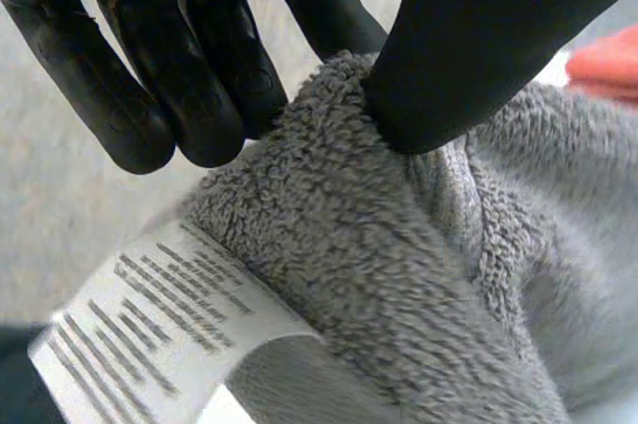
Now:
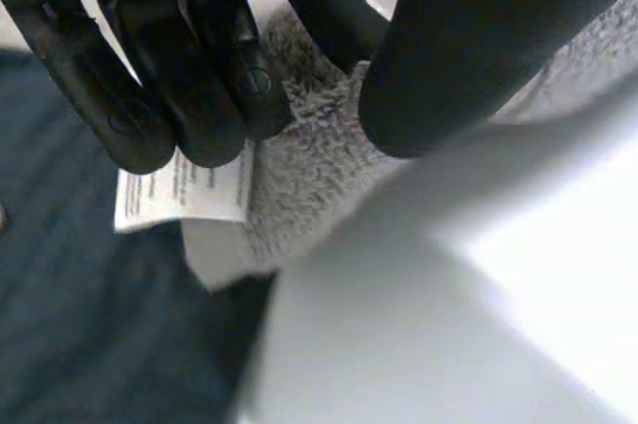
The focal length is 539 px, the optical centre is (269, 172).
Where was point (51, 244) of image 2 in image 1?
out of view
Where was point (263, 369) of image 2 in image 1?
out of view
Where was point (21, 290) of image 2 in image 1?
out of view
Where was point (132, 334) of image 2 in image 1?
out of view
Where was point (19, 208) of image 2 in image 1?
out of view
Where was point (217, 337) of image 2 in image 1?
out of view
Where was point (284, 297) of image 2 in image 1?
out of view
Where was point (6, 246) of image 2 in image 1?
out of view
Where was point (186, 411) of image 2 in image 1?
out of view
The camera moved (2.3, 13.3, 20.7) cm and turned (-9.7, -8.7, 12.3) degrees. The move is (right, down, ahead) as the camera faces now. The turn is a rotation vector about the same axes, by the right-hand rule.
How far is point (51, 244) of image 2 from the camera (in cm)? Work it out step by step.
Same point in image 1: out of view, so can't triangulate
Estimated depth ≈ 20.4 cm
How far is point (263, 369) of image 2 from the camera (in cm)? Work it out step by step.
Same point in image 1: out of view, so can't triangulate
Estimated depth ≈ 18.0 cm
